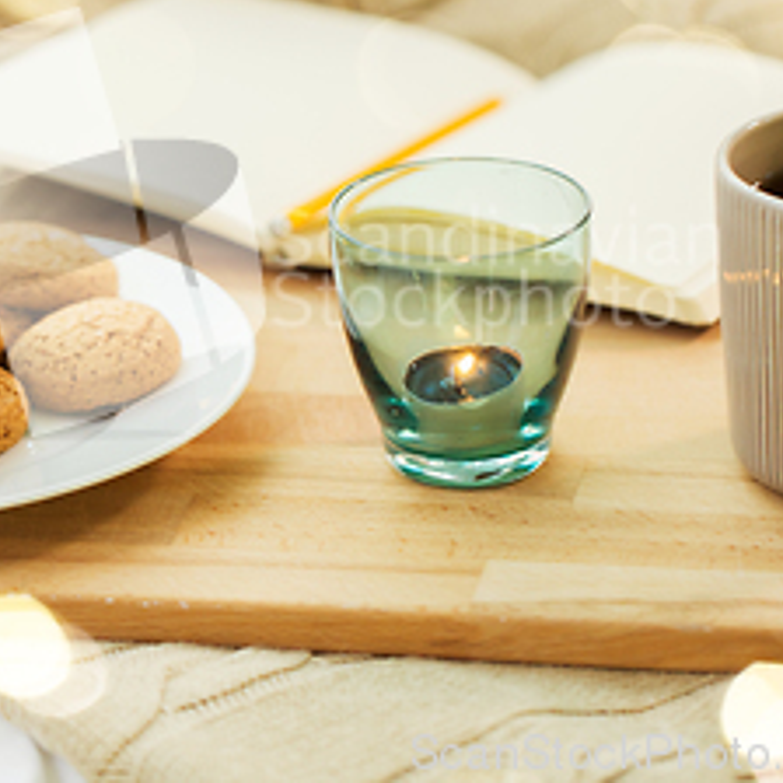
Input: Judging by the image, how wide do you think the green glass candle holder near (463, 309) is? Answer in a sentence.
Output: I'd put it at 60 mm.
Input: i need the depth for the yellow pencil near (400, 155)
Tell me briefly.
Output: 761 mm from the camera.
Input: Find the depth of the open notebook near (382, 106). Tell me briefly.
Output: Approximately 800 mm.
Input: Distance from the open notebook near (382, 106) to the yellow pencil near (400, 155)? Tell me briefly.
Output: Roughly 43 mm.
